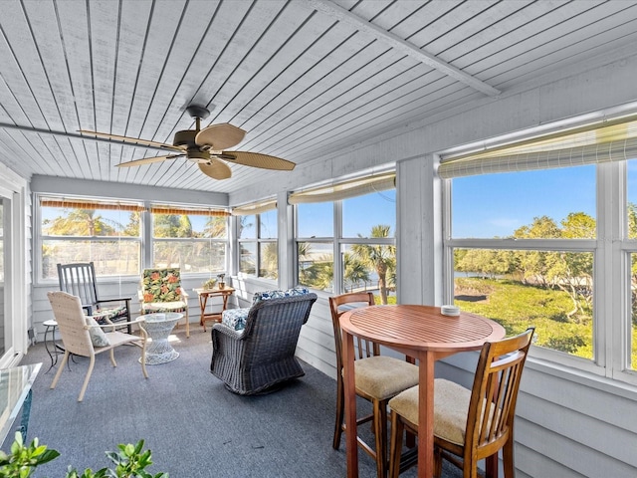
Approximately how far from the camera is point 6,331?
3.72 metres

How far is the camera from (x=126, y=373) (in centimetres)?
358

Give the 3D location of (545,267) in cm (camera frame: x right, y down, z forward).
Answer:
(142, 18, 201)

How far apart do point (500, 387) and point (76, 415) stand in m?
3.19

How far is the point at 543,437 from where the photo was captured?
186 centimetres

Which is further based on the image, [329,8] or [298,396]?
[298,396]

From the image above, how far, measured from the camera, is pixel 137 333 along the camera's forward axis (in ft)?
17.0

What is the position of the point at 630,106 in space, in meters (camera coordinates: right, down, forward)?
(1.56, -0.66, 1.62)

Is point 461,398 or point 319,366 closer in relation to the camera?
point 461,398

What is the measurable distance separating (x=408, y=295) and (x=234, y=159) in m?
1.80

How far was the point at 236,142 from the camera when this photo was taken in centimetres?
207

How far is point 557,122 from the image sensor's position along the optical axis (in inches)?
73.0

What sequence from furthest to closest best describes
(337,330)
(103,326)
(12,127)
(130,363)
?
(130,363) → (103,326) → (12,127) → (337,330)

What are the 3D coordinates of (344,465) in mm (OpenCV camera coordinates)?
(173, 1482, 2113)

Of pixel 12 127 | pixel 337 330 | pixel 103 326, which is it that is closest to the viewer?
pixel 337 330

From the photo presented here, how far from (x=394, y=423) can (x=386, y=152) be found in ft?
7.04

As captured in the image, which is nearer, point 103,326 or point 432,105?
point 432,105

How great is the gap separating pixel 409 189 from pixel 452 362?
1379mm

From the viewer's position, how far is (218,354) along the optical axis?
3377 millimetres

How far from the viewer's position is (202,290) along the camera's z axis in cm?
545

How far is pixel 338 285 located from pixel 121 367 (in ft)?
8.84

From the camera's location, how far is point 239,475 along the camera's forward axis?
2.01m

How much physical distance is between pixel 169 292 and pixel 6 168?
2.55m
